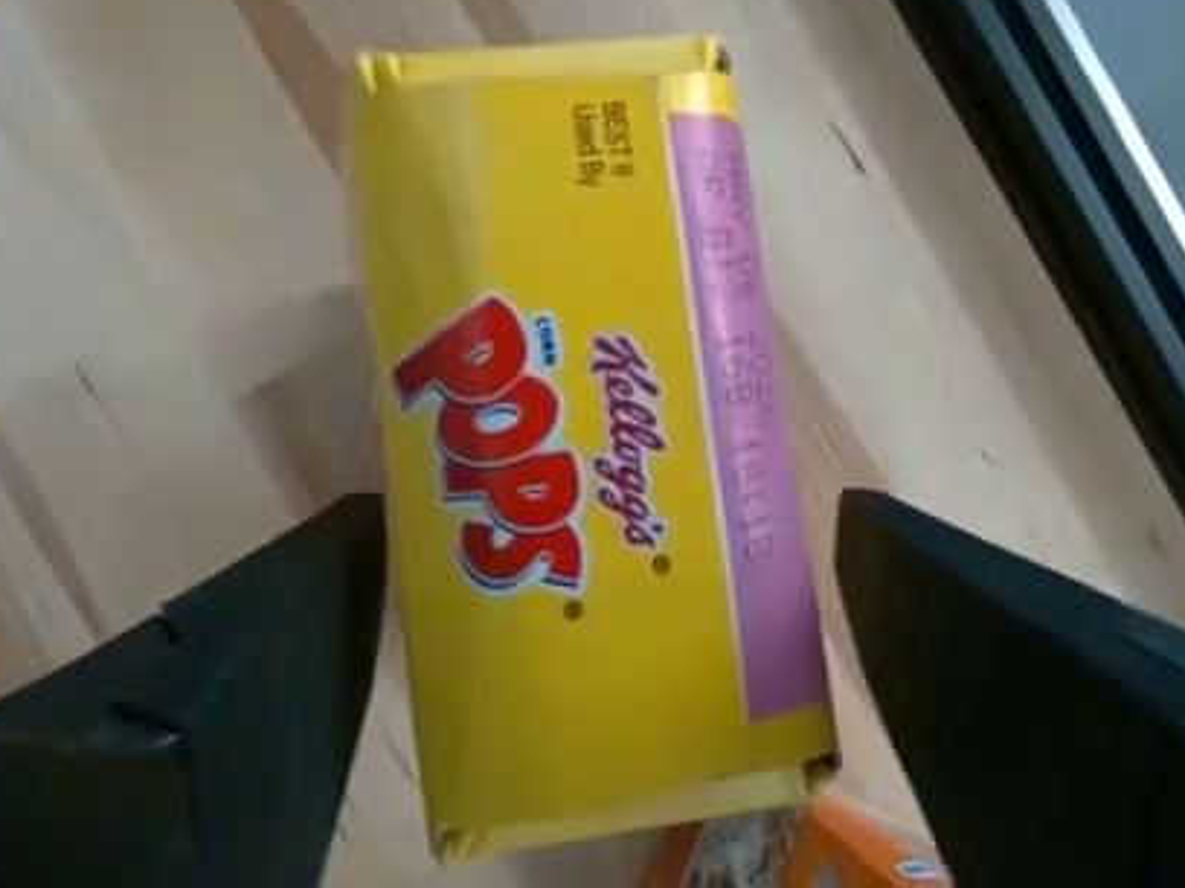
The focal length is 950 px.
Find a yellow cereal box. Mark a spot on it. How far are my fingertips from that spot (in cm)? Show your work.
Where the fingertips would meet: at (630, 529), depth ≈ 10.9 cm
Yellow cereal box: at (617, 660), depth ≈ 8.3 cm
Forward = object depth − fingertip depth = 8.3 − 10.9 = -2.6 cm
Right of the fingertips ≈ -0.4 cm
Down from the fingertips ≈ 0.7 cm
Straight-line distance = √(forward² + right² + down²) = √((-2.6)² + (-0.4)² + 0.7²) = 2.7 cm
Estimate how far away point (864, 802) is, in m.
0.22
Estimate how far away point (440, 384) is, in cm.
8.3
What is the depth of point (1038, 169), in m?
0.23
